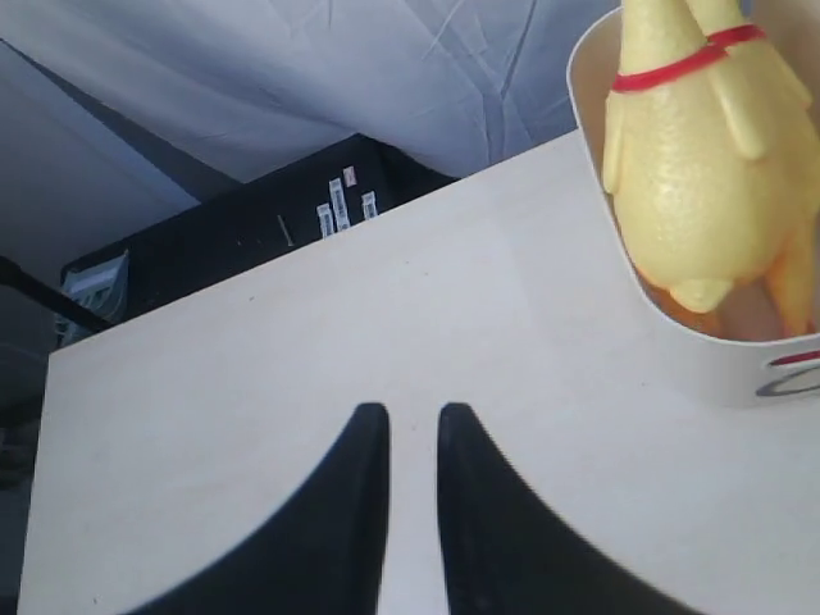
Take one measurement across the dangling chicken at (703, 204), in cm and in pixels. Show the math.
True size ~ 13.0 cm
Edges: (700, 29), (706, 312)
Apparent size = sqrt((706 - 700)**2 + (312 - 29)**2) = 283 px
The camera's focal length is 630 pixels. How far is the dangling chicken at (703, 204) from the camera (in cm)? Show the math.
Distance = focal length * true size / apparent size = 630 * 13.0 / 283 = 28.9 cm
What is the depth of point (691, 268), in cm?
30.3
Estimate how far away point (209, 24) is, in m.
0.61
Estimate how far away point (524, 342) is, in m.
0.48
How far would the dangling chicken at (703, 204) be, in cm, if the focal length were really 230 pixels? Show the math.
Distance = focal length * true size / apparent size = 230 * 13.0 / 283 = 10.6 cm
